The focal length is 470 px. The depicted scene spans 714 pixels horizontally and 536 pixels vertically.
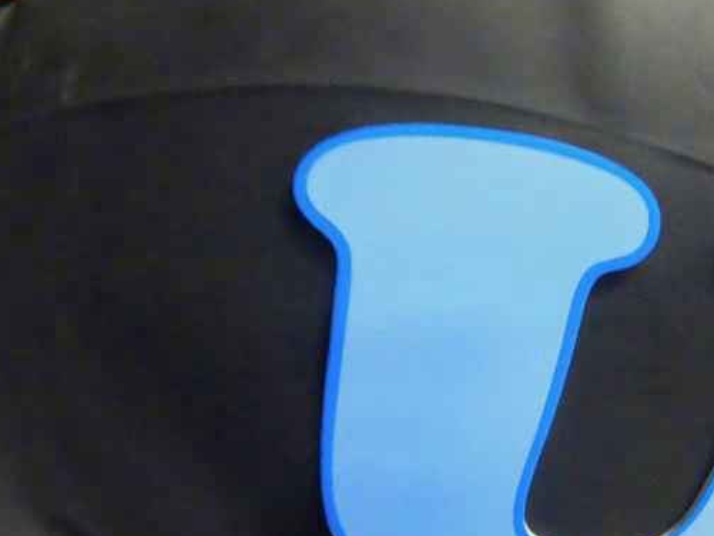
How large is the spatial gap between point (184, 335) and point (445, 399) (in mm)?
157

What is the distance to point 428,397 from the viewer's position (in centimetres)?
21.5

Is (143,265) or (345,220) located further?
(143,265)

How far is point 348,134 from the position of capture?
0.223 metres

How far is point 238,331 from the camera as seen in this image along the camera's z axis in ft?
0.804

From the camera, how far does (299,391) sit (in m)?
0.236

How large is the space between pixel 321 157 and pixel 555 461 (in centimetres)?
21.0

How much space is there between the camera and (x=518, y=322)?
0.660 feet

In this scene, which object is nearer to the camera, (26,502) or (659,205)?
(659,205)

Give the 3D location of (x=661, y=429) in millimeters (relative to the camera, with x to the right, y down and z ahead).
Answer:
(155, 83, 179)

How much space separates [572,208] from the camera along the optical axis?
0.632 ft

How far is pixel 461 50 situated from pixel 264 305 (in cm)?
18.5

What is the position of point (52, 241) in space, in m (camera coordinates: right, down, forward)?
(-0.228, -0.037, 0.292)

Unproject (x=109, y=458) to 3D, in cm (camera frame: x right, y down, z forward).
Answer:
(-19.5, 15.3, 28.6)

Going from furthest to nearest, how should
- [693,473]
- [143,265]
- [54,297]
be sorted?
[54,297], [143,265], [693,473]

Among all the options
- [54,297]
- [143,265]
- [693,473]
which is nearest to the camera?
[693,473]

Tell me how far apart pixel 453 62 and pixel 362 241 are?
0.385ft

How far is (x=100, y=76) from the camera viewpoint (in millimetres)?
279

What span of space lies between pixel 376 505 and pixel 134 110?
32.1 centimetres

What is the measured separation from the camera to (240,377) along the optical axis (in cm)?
24.6

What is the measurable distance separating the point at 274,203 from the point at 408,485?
0.186 meters

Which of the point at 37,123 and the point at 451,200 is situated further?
the point at 37,123

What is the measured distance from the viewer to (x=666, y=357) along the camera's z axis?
180mm
